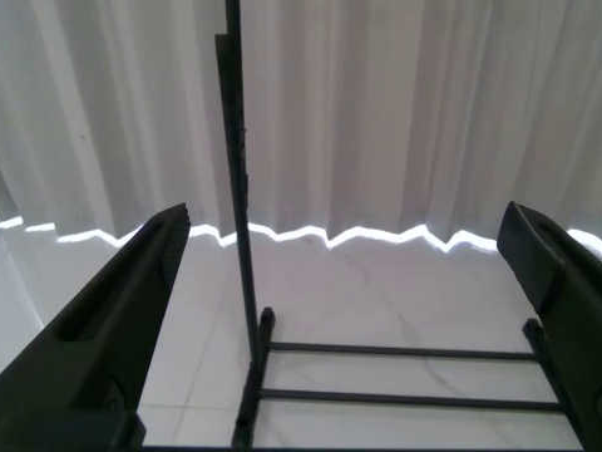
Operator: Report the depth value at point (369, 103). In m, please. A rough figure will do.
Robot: 1.17m.
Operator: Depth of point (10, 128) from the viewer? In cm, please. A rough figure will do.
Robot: 126cm.
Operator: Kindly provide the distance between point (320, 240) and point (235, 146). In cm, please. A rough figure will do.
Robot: 75cm.
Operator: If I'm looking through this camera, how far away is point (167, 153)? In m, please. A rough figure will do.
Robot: 1.28m.
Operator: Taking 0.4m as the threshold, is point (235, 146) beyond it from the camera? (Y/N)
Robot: Y.
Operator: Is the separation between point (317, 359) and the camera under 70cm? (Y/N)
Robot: N.
